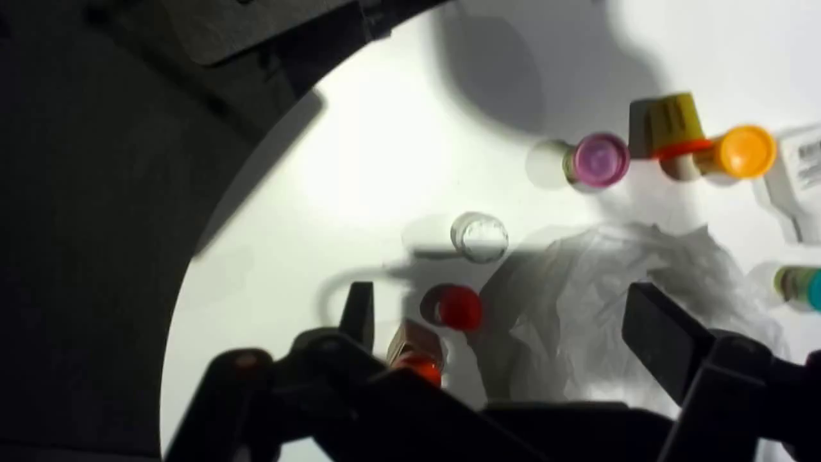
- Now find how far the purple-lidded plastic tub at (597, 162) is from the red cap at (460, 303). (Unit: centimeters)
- approx. 18.3 cm
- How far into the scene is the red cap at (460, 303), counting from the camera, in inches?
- approx. 18.0 in
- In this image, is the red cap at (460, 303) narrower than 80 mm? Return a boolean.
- true
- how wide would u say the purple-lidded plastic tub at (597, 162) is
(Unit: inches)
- approx. 2.1 in
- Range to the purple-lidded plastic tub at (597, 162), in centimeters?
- approx. 42.8 cm
